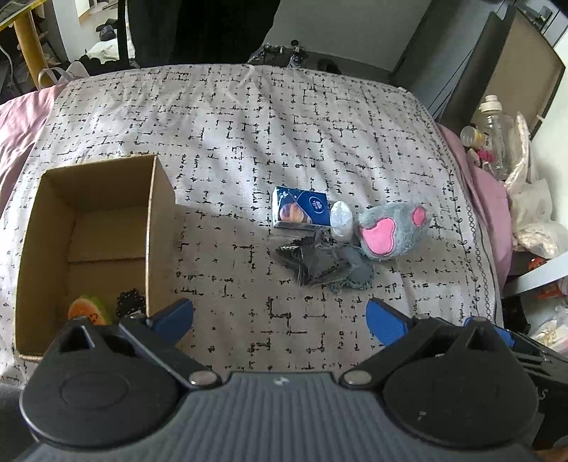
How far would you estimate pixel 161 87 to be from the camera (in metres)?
0.41

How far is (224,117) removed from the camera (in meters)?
0.40

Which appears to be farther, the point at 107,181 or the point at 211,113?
the point at 211,113

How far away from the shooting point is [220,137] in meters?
0.38

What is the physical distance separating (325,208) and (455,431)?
315 mm

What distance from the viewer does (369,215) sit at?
0.30 m

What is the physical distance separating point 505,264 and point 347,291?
39.7 centimetres

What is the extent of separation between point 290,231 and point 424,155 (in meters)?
0.31

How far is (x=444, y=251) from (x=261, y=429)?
0.41 m

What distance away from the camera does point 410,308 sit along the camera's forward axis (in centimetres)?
31.9

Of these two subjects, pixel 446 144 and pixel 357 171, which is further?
pixel 446 144

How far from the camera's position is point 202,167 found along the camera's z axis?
0.36 metres

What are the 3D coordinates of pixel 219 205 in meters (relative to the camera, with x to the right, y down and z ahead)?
(-0.077, -0.042, 0.332)

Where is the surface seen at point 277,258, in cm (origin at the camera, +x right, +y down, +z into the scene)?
(-0.3, 2.4, 31.0)

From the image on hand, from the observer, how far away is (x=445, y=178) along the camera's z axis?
41.2 cm

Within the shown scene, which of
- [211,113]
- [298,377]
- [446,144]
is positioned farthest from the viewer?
[446,144]

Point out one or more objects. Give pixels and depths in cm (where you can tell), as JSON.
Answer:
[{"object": "patterned bedspread", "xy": [248, 141], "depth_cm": 38.3}, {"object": "open cardboard box", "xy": [162, 227], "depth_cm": 23.8}, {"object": "pink sheet", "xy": [21, 117]}, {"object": "grey plush mouse", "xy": [392, 231], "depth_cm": 28.6}, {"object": "orange soft toy", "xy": [87, 311], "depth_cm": 21.2}, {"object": "blue tissue pack", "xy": [300, 212], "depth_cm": 32.5}]

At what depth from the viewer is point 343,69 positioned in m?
1.26
